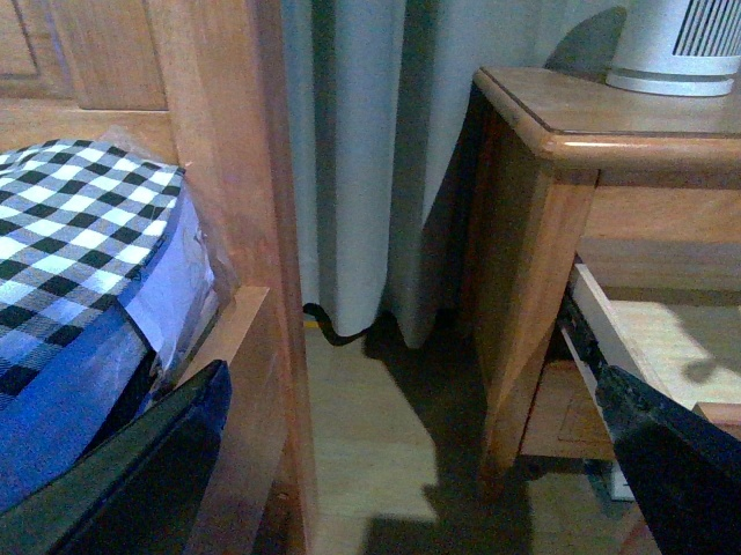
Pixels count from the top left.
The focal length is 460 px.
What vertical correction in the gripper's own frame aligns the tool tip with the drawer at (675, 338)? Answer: down 0.171m
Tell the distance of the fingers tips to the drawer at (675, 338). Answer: 0.393m
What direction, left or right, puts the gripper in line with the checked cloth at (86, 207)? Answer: left
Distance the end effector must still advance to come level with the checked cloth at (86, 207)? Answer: 0.151m
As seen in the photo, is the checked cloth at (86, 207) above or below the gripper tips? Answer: above
